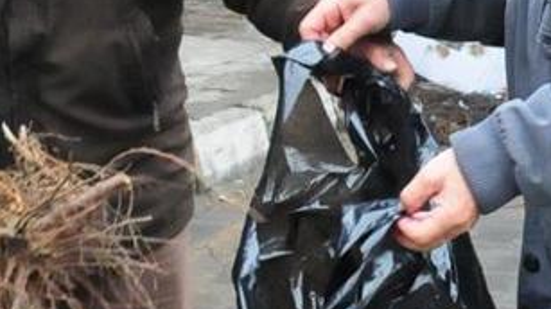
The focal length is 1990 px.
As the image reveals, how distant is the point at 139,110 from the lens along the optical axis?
11.4 feet

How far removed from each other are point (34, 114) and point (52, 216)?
79cm

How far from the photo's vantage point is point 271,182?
3.19 meters

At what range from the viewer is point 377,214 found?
121 inches

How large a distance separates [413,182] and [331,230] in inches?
10.4

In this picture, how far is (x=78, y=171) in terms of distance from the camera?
9.27ft

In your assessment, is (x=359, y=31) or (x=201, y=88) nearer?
(x=359, y=31)

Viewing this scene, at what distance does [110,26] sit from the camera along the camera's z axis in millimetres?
3372

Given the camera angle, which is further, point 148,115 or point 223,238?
point 223,238

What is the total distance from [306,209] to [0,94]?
1.90ft

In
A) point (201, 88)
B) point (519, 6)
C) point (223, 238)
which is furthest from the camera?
point (201, 88)

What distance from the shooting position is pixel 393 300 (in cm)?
313

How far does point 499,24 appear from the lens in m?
3.31

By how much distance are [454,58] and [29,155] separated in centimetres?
643

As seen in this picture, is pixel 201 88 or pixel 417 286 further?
pixel 201 88

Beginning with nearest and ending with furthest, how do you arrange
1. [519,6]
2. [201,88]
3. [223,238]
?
1. [519,6]
2. [223,238]
3. [201,88]

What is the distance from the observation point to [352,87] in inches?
128

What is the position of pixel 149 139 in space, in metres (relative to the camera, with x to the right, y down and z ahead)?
(-0.22, -0.03, 3.51)

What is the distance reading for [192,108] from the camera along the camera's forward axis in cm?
841

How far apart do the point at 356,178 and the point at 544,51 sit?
40 cm

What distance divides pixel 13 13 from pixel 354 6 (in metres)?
0.57

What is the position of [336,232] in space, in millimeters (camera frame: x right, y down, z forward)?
(95, 121, 3113)

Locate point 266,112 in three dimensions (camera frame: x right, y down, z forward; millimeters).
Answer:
(-38, -179, 8473)
